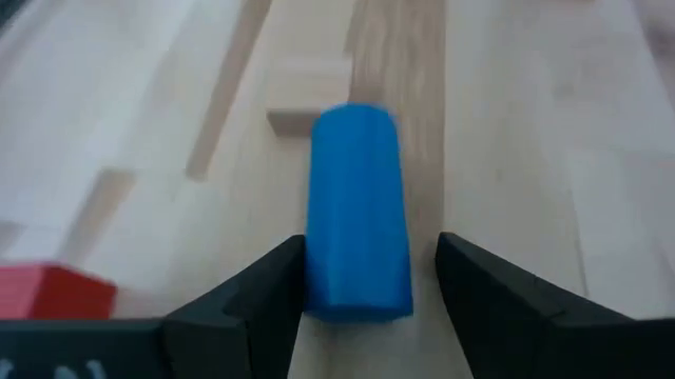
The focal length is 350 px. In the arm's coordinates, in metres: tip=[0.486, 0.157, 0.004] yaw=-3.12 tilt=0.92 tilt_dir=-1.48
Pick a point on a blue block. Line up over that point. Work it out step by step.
Blue block: pixel (359, 200)
Spot straight below the gripper: (378, 251)
Offset right in the image: about -0.005 m
Offset up in the image: about 0.007 m
Image right, in the arm's axes = (cos(yaw), sin(yaw)) = (cos(-3.12), sin(-3.12)) = (-1.000, -0.022)
Image up, in the arm's axes = (-sin(yaw), cos(yaw)) = (0.022, -1.000)
Move = offset right * image right + offset up * image up = -0.005 * (-1.000, -0.022) + 0.007 * (0.022, -1.000) = (0.005, -0.007) m
New position = tip + move = (0.486, 0.157) + (0.005, -0.007) = (0.491, 0.150) m
Length of the move = sqrt(0.005^2 + (-0.007)^2) = 0.009 m
Lined up to begin with (within 0.02 m)? 0.009 < 0.02, so yes
